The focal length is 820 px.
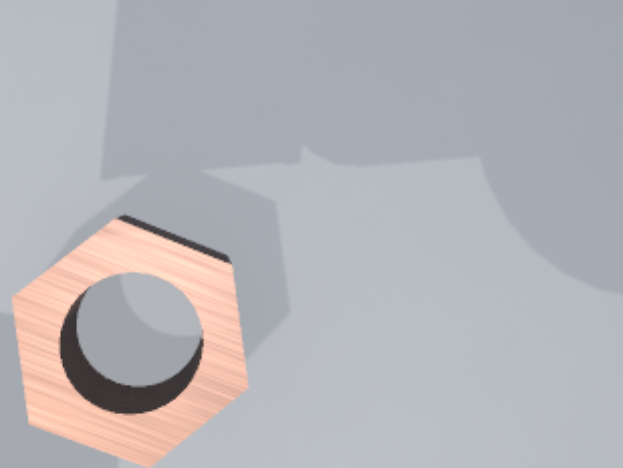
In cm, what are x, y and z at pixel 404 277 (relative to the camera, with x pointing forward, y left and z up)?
(17.2, -1.9, -0.9)

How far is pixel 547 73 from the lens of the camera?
0.174 meters

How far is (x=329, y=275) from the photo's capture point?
17.0 cm

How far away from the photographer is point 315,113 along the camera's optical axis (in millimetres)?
167

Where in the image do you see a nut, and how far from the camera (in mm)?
(101,400), 149 mm

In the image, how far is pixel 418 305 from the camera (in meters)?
0.173

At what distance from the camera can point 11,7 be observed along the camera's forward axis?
15.8cm

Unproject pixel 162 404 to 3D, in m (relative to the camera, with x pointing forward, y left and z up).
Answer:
(0.148, 0.027, -0.030)

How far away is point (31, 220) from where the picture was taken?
16.1 centimetres

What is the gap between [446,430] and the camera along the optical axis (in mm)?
175

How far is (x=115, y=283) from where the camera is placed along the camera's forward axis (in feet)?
0.538
